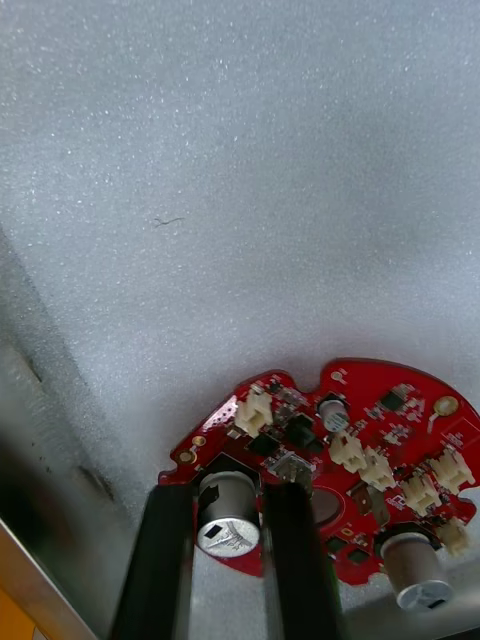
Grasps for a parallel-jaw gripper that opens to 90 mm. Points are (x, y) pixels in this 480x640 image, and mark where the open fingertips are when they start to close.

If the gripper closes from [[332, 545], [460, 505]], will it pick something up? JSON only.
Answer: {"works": false, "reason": "misses"}

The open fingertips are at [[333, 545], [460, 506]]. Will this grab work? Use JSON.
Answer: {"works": false, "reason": "slips"}

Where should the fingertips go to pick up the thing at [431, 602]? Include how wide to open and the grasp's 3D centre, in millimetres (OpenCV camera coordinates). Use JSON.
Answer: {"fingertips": [[348, 574], [470, 538]], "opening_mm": 39, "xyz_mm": [55, 77, 121]}

